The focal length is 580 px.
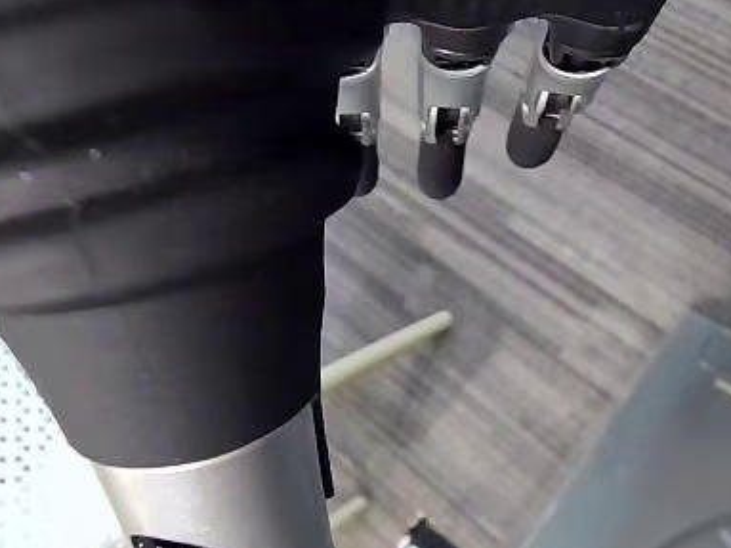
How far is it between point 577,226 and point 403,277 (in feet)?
0.79

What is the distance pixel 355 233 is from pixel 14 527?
54.0 centimetres

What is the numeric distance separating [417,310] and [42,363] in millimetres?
744

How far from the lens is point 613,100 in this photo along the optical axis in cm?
59.1

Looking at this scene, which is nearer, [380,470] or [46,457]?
[46,457]

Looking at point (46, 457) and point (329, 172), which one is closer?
point (329, 172)

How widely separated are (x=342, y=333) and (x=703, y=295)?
480 mm

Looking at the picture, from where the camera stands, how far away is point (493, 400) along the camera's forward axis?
2.494 ft

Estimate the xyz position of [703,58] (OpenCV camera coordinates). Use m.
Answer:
(0.300, -0.191, 0.537)

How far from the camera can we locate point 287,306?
0.209 ft

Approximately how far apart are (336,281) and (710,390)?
0.51 m

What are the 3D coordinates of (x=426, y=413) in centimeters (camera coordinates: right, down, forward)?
(8.8, 20.2, 82.6)

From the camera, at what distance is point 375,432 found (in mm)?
889

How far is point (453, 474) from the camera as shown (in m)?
0.82

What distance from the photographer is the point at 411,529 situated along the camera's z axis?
89.4cm

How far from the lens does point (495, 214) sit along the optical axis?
2.295 feet

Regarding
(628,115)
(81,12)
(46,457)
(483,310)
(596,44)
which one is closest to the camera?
(81,12)

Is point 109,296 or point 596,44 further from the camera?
point 596,44

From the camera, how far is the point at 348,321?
0.87 m

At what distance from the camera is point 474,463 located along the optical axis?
0.80m

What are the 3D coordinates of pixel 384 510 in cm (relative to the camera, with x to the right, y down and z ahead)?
(3.1, 38.7, 91.8)

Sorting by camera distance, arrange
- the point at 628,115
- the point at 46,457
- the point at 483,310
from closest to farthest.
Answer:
the point at 46,457, the point at 628,115, the point at 483,310

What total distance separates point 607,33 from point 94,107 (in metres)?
0.10
